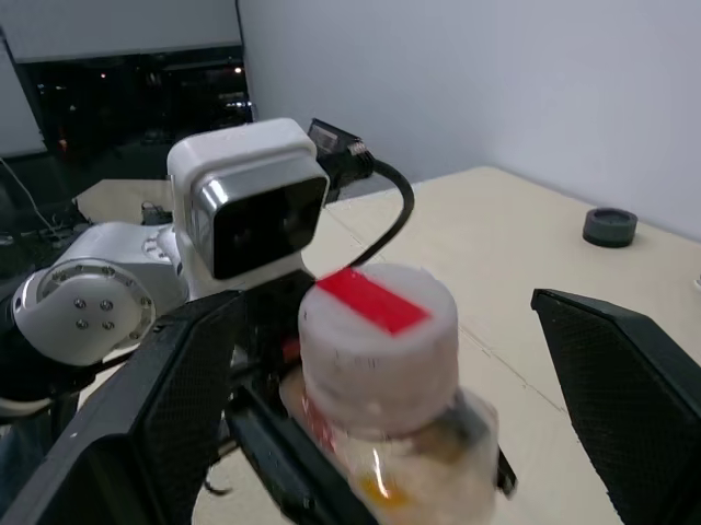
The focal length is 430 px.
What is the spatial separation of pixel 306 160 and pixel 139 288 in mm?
134

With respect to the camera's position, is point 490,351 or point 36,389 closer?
point 36,389

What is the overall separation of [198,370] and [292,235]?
0.08m

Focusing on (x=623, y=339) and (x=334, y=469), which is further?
(x=334, y=469)

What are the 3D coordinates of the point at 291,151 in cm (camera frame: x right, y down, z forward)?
(-1.8, -3.7, 14.0)

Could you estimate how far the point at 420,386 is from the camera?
9.9cm

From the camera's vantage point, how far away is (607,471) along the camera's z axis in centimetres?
7.5

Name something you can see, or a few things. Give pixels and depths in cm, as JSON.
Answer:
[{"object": "cap", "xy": [379, 339], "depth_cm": 9.6}]

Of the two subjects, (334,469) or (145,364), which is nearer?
(145,364)

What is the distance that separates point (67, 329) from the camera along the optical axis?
22.0cm

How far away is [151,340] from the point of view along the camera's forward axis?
0.237ft

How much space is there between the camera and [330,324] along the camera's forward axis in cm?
10.4

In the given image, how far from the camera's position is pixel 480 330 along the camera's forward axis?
1.528 ft

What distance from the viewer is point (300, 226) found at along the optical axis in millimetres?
151

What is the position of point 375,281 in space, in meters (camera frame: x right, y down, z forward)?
(0.008, 0.005, 0.118)

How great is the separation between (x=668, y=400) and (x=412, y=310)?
0.05 meters

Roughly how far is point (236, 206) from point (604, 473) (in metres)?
0.11

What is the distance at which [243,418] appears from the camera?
0.14m
